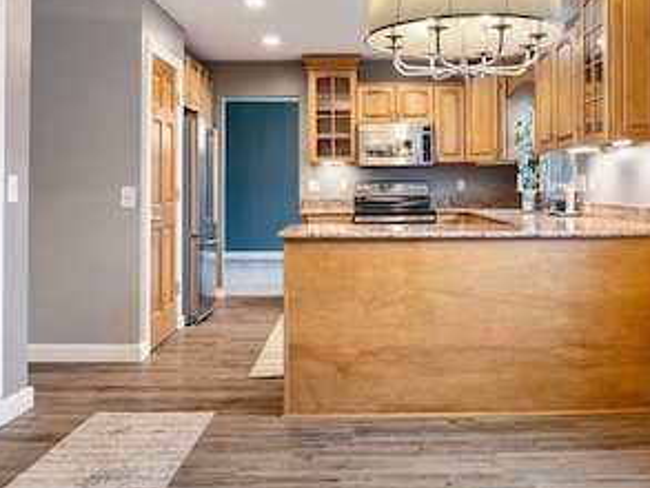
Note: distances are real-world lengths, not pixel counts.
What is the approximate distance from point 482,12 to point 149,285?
3.18 m

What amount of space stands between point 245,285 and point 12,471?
5115 millimetres

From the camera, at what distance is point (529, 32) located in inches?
106

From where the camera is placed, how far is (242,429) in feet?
11.1

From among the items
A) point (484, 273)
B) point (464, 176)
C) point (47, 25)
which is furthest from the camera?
point (464, 176)

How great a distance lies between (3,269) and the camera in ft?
11.3

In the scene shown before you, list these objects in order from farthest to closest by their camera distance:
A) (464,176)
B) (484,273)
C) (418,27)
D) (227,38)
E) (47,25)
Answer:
(464,176), (227,38), (47,25), (484,273), (418,27)

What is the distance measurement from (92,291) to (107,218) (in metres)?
0.46

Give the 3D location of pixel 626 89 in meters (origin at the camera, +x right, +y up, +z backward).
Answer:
(1.51, 0.77, -3.53)

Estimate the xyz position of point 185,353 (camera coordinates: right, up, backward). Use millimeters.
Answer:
(-895, -698, -4902)

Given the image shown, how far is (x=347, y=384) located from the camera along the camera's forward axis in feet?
11.4

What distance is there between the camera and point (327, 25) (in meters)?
5.38

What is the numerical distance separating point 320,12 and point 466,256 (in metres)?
2.37

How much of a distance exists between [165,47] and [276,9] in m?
0.81

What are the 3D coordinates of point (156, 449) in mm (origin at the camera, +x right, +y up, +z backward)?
(-686, -835, -3159)

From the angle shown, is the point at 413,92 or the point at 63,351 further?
the point at 413,92

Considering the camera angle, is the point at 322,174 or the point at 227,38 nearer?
the point at 227,38

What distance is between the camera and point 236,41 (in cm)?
596

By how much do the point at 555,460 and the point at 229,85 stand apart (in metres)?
5.01

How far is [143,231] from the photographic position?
15.3 ft

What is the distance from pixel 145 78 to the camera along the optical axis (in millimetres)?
4580

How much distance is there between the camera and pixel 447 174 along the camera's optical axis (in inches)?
279

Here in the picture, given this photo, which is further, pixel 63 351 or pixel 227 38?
pixel 227 38
